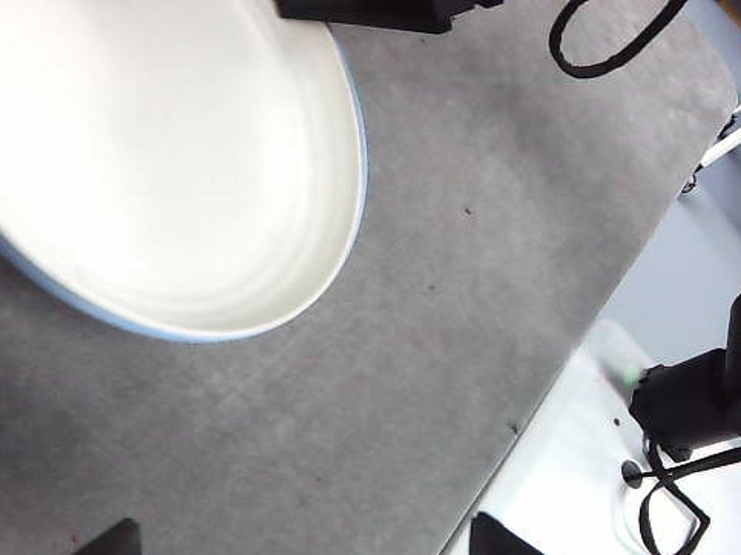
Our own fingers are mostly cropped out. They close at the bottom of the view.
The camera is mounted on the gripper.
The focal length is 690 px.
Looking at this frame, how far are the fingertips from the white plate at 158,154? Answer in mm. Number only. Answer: 249
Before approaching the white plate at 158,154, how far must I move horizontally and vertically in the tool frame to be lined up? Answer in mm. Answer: left: 70, up: 51
